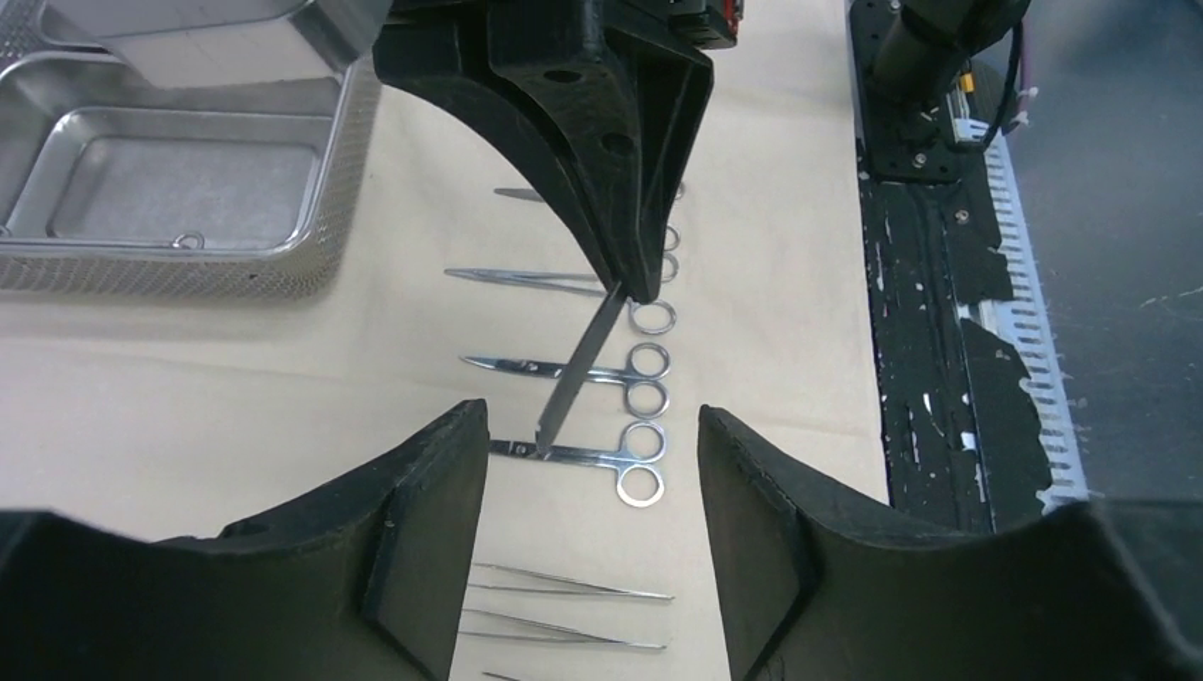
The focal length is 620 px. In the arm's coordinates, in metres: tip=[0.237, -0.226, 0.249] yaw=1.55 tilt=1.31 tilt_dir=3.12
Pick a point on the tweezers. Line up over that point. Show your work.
Tweezers: at (590, 589)
Going straight down, the gripper lands at: (592, 541)
Error right in the image ≈ 0.000 m
Error up in the image ≈ -0.027 m
Image right, in the arm's axes = (cos(yaw), sin(yaw)) = (cos(1.55), sin(1.55)) = (0.021, 1.000)
Image up, in the arm's axes = (-sin(yaw), cos(yaw)) = (-1.000, 0.021)
Move = error right × image right + error up × image up = 0.000 × (0.021, 1.000) + (-0.027) × (-1.000, 0.021) = (0.027, -0.001) m
Target = tip + move = (0.237, -0.226) + (0.027, -0.001) = (0.264, -0.227) m
Length of the move = √(0.027² + (-0.001)²) = 0.027 m
Lined up to begin with (within 0.02 m)? 0.027 ≥ 0.02, so no
